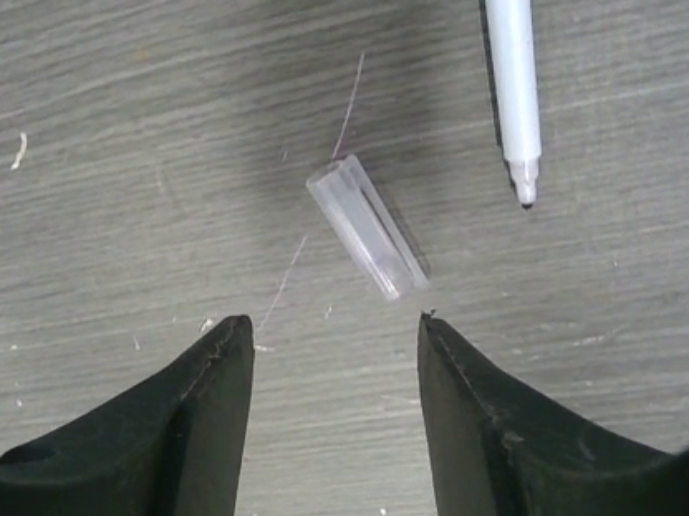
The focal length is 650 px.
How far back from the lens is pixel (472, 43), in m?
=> Its depth is about 0.152m.
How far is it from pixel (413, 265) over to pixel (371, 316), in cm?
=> 2.4cm
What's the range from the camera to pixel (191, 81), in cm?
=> I'd estimate 16.3cm.
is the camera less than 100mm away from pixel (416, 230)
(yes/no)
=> No
